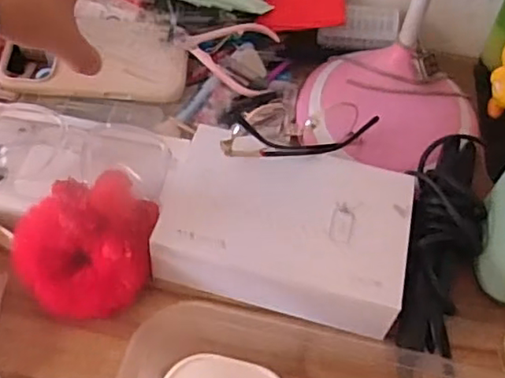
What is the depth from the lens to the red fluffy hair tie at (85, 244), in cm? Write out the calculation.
Opposite edges: (106, 170), (106, 317)
Physical size parallel to the image plane ≈ 9.4 cm
Size in pixels = 317 − 170 = 147 px
Focal length ≈ 620 px
Depth = focal length × physical size / size in pixels = 620 × 9.4 / 147 = 39.6 cm
